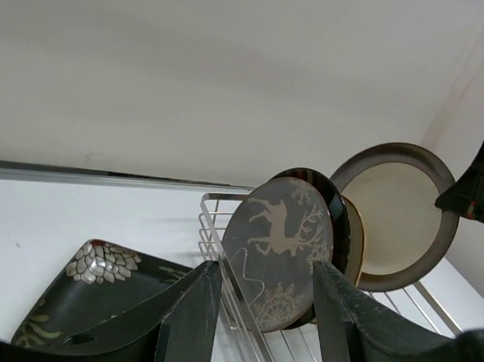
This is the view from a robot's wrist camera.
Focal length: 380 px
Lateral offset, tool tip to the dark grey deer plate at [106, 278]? left: 22.7cm
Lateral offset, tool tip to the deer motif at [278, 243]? right: 0.5cm
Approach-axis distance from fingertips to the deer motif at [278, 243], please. 22.1cm
